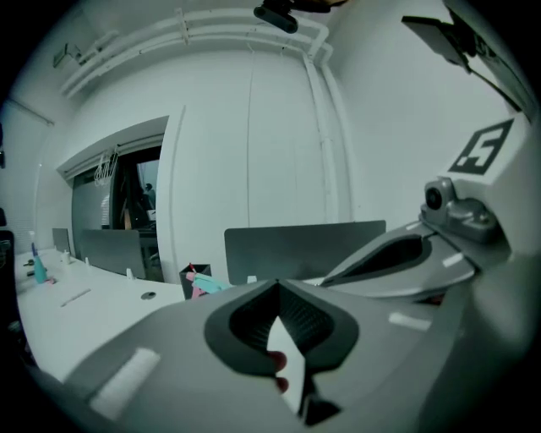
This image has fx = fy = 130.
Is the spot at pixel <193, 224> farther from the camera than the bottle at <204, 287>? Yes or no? yes
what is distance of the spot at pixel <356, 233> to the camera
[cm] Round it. 51 cm
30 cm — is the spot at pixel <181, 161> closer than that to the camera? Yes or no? no
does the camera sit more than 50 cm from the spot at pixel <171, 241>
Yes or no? yes
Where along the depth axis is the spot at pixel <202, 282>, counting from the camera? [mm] 191 mm
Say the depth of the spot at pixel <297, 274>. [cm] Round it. 49 cm
